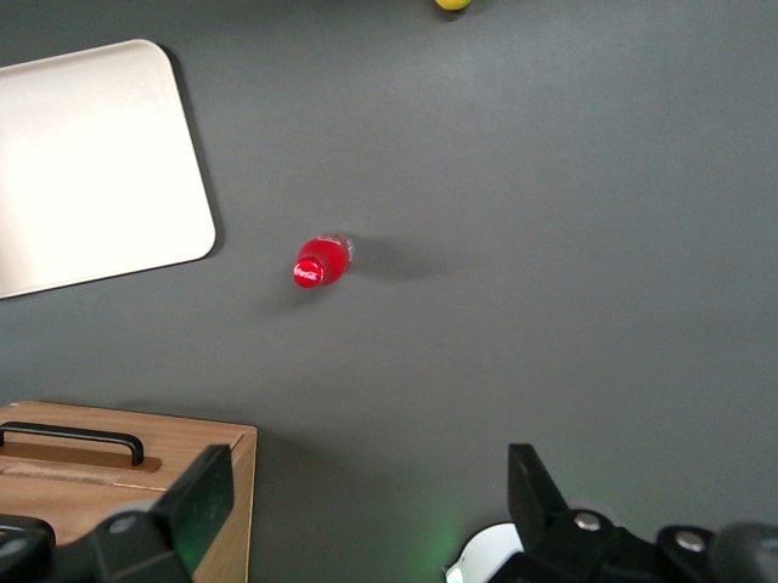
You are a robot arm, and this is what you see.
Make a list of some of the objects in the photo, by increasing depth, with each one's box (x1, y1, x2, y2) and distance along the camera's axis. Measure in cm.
- red bottle: [293, 234, 353, 288], 46.5 cm
- wooden box: [0, 402, 256, 583], 46.6 cm
- white plastic object: [0, 40, 215, 298], 57.8 cm

